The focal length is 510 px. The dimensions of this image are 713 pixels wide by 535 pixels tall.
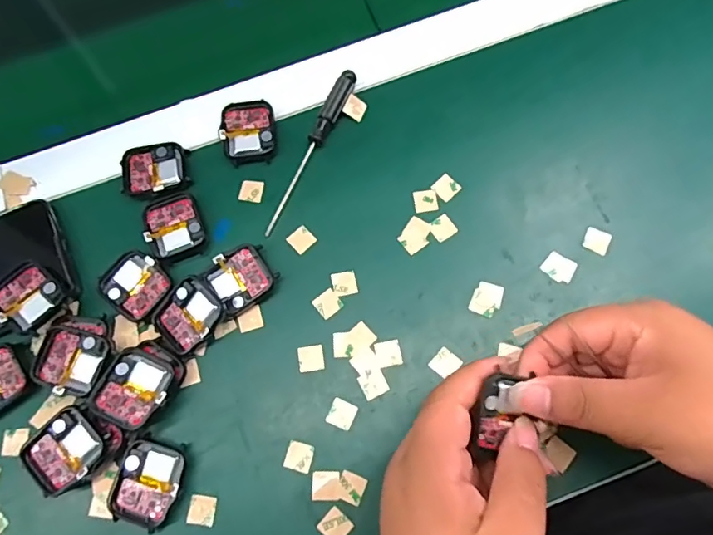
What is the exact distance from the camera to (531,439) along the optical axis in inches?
9.92

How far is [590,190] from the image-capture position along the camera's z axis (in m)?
0.345

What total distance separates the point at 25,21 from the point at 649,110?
2.431 ft

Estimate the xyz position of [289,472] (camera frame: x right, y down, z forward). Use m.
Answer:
(-0.039, 0.120, 0.299)

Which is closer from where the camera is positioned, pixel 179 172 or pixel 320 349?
pixel 320 349

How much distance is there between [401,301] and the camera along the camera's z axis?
328mm

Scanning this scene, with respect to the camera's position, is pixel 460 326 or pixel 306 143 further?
pixel 306 143

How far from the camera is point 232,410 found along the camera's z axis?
0.312 meters

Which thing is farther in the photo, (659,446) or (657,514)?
(657,514)

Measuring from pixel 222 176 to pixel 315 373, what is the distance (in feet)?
0.496

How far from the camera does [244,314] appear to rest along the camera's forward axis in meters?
0.327

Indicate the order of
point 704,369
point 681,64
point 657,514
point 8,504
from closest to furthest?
point 704,369
point 8,504
point 657,514
point 681,64

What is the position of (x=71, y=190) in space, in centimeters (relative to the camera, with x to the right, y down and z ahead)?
(-19.9, -5.3, 35.5)

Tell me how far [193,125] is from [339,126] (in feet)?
0.341

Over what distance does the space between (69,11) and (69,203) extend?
20.52 inches

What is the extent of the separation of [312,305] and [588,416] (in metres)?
0.170

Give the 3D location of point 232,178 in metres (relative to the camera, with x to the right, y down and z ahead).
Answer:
(-0.087, -0.062, 0.357)

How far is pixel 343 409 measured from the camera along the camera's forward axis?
30.9 cm

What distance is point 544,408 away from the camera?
249mm

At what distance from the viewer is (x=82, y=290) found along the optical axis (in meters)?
0.336

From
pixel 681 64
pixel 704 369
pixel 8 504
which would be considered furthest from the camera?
pixel 681 64

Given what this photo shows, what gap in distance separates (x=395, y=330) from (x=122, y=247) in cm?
18.6

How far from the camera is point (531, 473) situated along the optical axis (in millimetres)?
236
